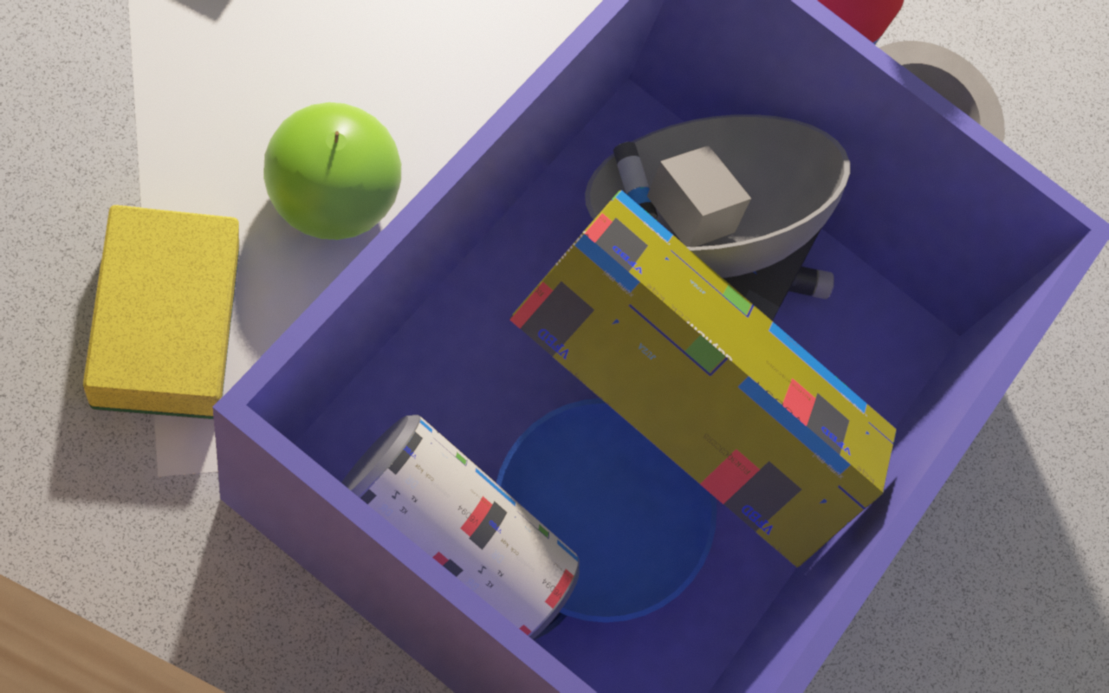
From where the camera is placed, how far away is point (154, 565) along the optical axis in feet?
2.740

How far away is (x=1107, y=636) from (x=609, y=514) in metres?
0.331

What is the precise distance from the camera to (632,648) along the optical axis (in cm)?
86.7

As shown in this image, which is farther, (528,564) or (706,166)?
(706,166)

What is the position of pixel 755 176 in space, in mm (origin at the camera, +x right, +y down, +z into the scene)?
(125, -105, 922)

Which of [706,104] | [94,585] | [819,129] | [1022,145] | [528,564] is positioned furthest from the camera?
[1022,145]

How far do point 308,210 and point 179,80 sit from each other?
14.9 cm

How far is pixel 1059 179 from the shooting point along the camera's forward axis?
1043mm

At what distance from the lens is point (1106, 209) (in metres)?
1.042

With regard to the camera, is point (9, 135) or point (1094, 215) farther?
point (9, 135)

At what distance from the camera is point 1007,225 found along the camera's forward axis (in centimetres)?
86.9

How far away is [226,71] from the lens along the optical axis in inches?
37.42

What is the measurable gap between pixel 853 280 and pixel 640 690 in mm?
308

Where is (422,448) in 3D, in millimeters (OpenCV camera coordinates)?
(-67, 51, 751)

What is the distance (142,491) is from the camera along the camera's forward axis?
0.848 m

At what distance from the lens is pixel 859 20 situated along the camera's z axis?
0.882 m

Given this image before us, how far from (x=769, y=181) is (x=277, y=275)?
0.307 m
